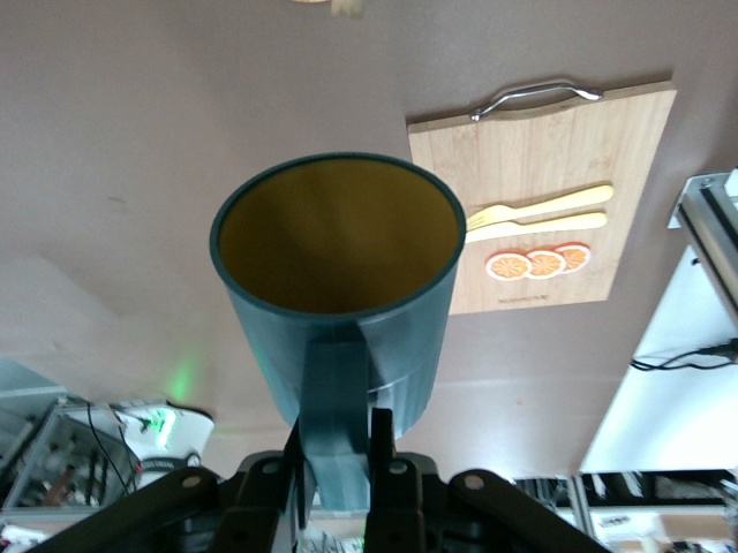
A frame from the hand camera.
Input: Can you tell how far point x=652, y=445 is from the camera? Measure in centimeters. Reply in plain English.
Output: In this image, the depth of point x=652, y=445 is roughly 119.1 cm.
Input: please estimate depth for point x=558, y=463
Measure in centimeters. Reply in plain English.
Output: Along the camera's viewing axis, point x=558, y=463 is 134.1 cm out.
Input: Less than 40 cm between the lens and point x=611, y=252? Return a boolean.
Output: False
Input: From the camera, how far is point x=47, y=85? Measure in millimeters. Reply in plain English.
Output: Point x=47, y=85 sits 419 mm from the camera.
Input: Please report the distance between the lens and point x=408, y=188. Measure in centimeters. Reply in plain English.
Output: Along the camera's viewing axis, point x=408, y=188 is 16.9 cm out.
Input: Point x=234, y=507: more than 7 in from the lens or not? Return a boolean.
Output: False
